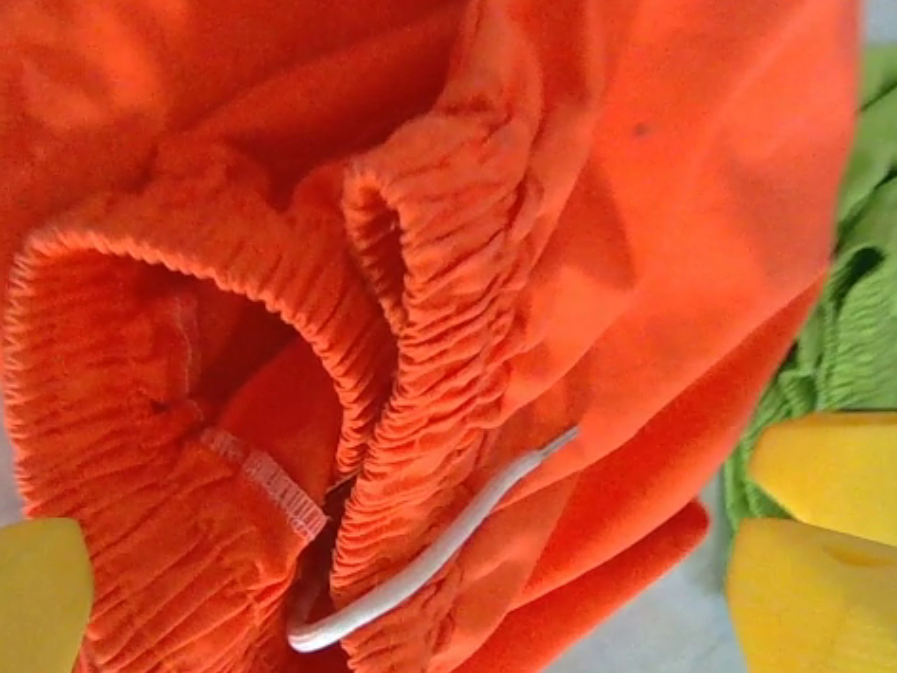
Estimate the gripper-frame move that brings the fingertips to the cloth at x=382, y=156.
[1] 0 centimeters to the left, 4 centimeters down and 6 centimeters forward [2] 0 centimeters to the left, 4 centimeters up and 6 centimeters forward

2

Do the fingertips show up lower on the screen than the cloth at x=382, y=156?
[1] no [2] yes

2

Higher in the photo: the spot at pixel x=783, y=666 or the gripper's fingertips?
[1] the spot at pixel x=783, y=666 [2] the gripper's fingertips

2

